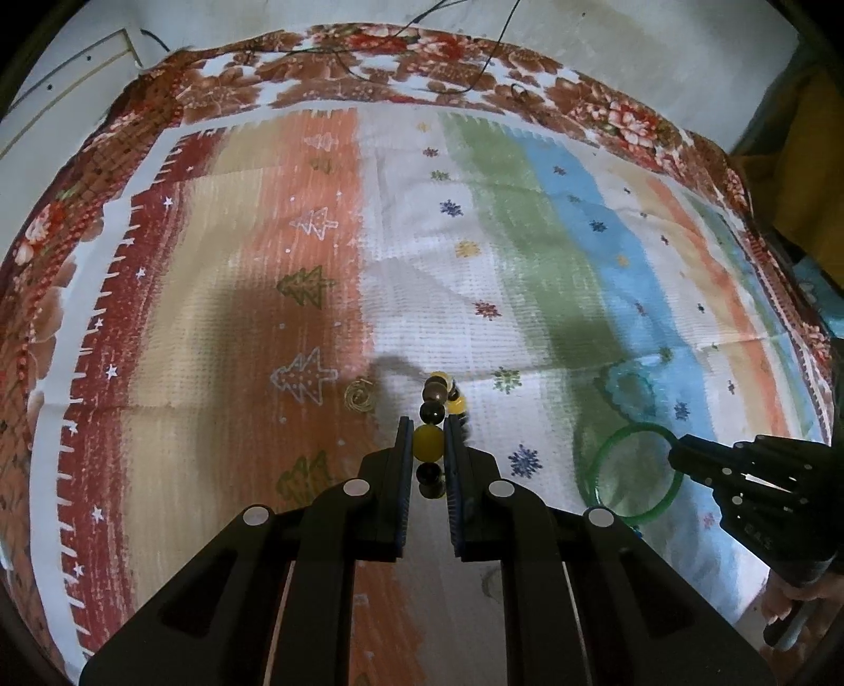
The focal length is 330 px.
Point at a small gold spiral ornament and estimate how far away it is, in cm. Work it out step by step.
Pixel: (360, 396)
Edges: (358, 412), (359, 377)
Apparent size = sqrt((359 - 358)^2 + (412 - 377)^2) = 35 px
Real size ≈ 2.2 cm
Distance = focal length * real size / apparent size = 330 * 2.2 / 35 = 20.7 cm
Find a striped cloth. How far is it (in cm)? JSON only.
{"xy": [222, 317], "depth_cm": 19.8}
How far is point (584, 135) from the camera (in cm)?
51.4
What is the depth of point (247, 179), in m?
0.259
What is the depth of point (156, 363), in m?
0.172
